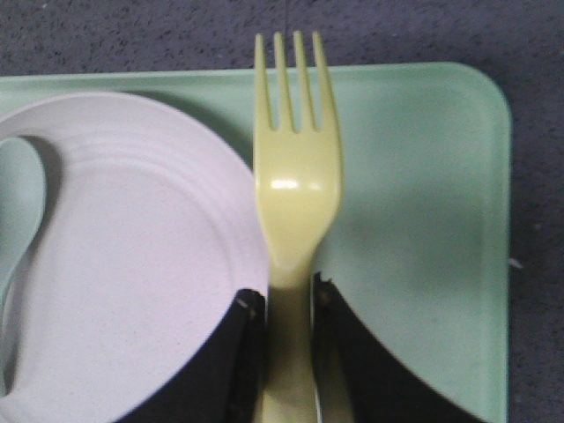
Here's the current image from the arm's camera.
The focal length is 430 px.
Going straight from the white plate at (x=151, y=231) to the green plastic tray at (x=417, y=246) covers 0.147 m.
